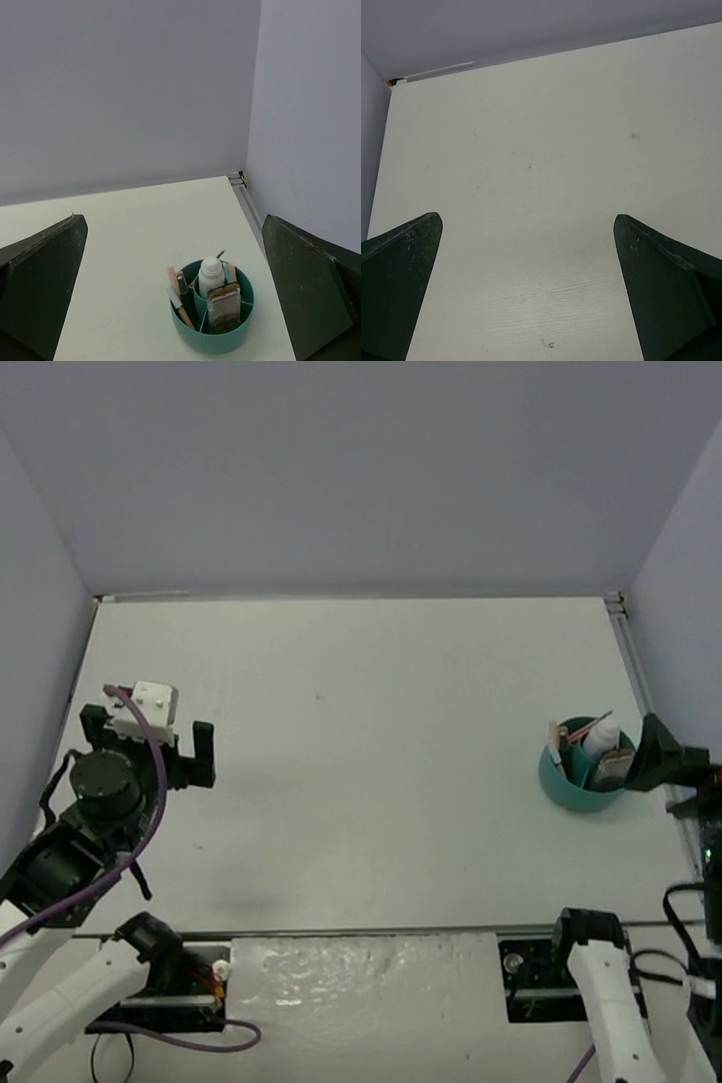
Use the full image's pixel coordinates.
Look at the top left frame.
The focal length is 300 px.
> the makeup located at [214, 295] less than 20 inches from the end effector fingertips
Yes
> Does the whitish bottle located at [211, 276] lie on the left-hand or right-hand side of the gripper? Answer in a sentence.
I'd say right.
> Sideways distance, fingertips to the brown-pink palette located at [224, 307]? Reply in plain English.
3.1 inches to the right to line up with the brown-pink palette located at [224, 307].
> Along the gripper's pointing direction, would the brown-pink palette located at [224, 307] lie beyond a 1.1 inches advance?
Yes
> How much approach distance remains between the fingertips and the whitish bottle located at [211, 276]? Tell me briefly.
4.2 inches from the fingertips.
